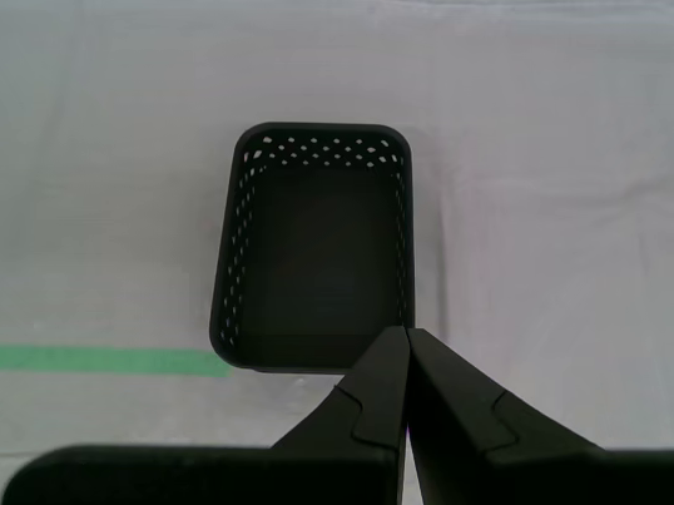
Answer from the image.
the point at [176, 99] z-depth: 0.467 m
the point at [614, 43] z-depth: 0.475 m
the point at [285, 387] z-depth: 0.361 m
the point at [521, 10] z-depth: 0.494 m
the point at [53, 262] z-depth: 0.408 m
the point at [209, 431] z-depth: 0.352 m
